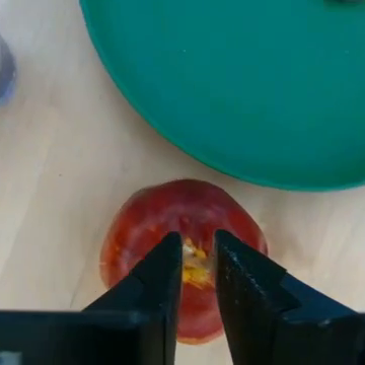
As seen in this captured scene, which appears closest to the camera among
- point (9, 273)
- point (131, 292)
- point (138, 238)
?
point (131, 292)

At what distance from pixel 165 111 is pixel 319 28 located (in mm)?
127

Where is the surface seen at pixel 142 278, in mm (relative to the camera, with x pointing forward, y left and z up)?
(71, 9, -21)

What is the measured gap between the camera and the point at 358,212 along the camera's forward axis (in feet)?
0.805

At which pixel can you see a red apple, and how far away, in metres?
(198, 215), 0.146 metres

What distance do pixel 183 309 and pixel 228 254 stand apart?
0.066m

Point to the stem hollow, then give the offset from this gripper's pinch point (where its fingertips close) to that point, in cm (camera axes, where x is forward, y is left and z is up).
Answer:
(194, 273), offset (2.9, -0.1, -1.8)

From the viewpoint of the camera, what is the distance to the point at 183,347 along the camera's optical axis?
0.221 metres

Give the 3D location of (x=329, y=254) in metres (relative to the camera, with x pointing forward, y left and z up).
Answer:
(0.241, -0.105, -0.052)

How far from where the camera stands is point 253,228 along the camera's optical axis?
0.159 meters

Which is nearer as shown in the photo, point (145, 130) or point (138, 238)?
point (138, 238)

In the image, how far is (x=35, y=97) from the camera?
211 millimetres

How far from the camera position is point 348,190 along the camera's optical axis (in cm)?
24.5

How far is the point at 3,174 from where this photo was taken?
207 mm

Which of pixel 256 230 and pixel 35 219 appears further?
pixel 35 219

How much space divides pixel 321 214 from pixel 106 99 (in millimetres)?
172

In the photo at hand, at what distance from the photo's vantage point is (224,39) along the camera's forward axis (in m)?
0.220

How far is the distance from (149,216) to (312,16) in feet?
0.609

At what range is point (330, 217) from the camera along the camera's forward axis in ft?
0.793
